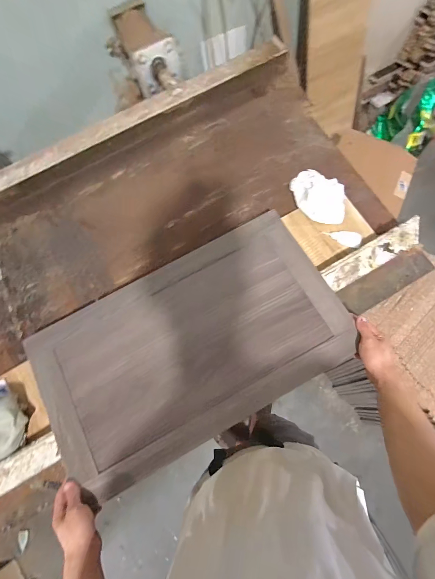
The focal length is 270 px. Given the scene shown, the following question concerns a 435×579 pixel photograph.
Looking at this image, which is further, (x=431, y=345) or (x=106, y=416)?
(x=431, y=345)

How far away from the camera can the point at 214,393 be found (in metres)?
0.528

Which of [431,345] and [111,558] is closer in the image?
[431,345]

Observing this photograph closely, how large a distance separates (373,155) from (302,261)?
92.9 centimetres

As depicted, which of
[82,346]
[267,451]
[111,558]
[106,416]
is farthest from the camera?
[111,558]

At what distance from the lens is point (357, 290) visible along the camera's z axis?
654mm

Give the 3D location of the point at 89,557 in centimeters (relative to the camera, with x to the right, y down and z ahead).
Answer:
(-20.4, 43.3, 40.4)

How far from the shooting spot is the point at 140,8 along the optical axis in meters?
0.898

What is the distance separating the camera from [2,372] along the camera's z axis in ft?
2.197

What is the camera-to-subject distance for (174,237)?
719mm

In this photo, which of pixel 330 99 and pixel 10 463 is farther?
pixel 330 99

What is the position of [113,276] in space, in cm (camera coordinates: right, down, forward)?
(-26.9, -2.5, 74.4)

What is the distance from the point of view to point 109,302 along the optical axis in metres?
0.642

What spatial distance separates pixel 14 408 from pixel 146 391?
27.4 centimetres

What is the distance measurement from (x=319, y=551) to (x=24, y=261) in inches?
34.02

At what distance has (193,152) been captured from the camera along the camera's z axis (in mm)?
830

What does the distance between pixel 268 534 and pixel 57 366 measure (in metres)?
0.523

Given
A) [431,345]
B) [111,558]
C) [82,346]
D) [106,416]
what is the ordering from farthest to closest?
[111,558] → [431,345] → [82,346] → [106,416]

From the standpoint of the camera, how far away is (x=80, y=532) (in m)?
0.415

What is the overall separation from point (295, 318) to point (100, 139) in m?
0.719

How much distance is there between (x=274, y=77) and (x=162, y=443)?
1026 mm

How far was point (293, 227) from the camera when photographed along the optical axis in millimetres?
706

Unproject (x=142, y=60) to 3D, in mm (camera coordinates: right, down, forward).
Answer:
(-204, -634, 864)
